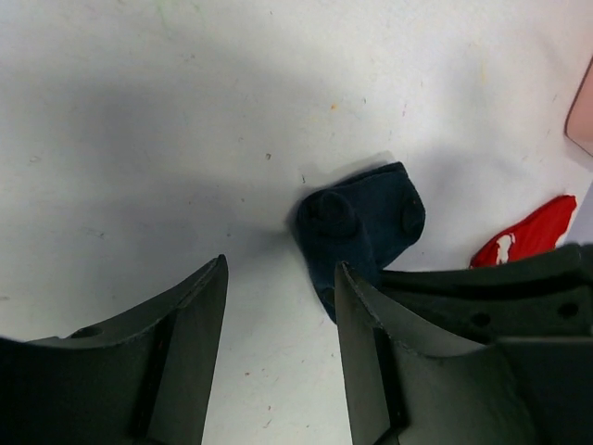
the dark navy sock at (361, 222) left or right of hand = Right.
